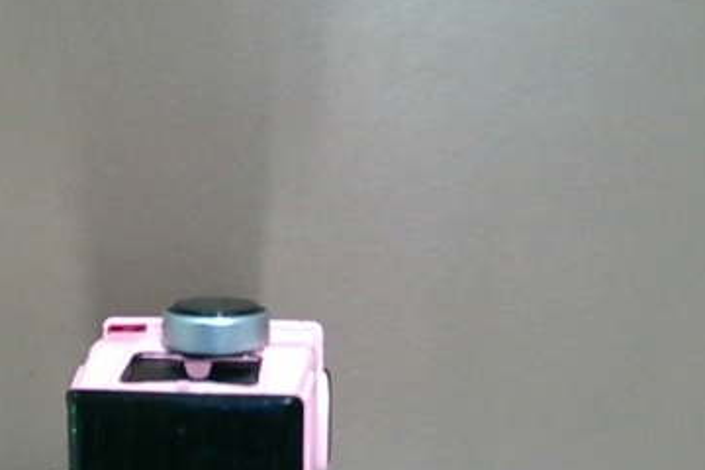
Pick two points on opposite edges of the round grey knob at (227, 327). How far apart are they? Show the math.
True size ~ 2.0 cm
Edges: (163, 327), (267, 327)
Size in the image = 267 - 163 = 104 px
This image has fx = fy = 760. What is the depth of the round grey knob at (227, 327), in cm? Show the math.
Distance from the camera = focal length * true size / size in the image = 760 * 2.0 / 104 = 14.6 cm
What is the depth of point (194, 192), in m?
0.23
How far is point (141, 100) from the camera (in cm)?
23.3
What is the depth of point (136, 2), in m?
0.23
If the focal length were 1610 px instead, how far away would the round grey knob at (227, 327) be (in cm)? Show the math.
Distance from the camera = focal length * true size / size in the image = 1610 * 2.0 / 104 = 31.0 cm
